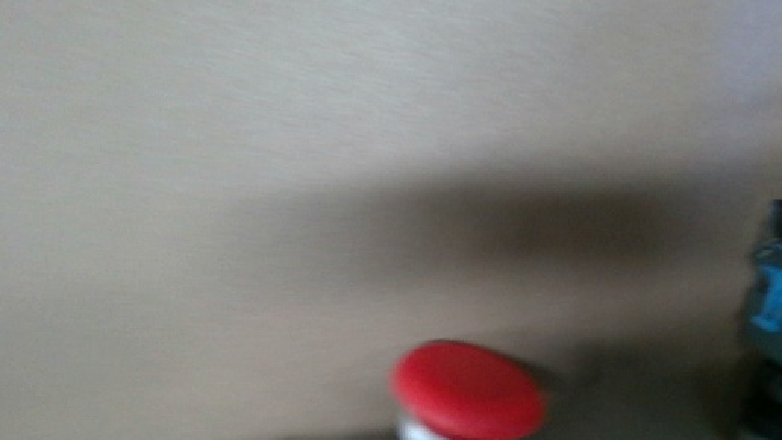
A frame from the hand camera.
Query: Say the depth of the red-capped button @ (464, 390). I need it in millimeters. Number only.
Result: 149
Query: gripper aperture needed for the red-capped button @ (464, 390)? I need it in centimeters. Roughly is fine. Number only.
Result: 4
